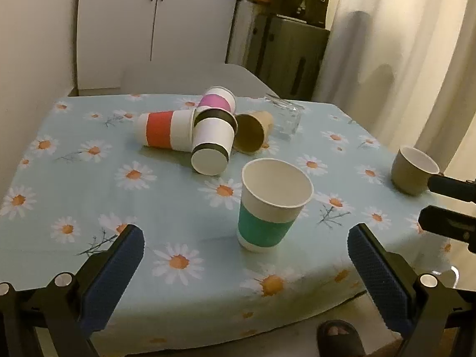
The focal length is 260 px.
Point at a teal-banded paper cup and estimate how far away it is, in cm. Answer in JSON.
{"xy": [272, 206], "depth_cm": 22.4}
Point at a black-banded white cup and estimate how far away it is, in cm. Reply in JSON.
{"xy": [212, 144], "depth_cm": 35.3}
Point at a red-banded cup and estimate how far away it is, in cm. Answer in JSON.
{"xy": [166, 136], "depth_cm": 37.4}
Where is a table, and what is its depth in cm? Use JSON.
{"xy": [39, 210], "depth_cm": 24.3}
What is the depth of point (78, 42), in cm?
120.0
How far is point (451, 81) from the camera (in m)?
0.665
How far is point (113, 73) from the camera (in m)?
1.413
